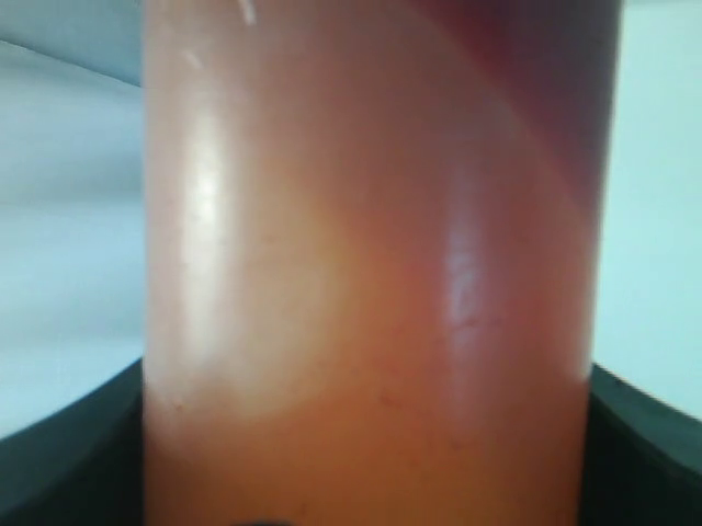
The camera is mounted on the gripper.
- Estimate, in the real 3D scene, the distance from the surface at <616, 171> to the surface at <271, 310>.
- 256 millimeters
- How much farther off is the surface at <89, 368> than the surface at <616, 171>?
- 420 millimeters
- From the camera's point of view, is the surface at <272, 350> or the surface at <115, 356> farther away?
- the surface at <115, 356>
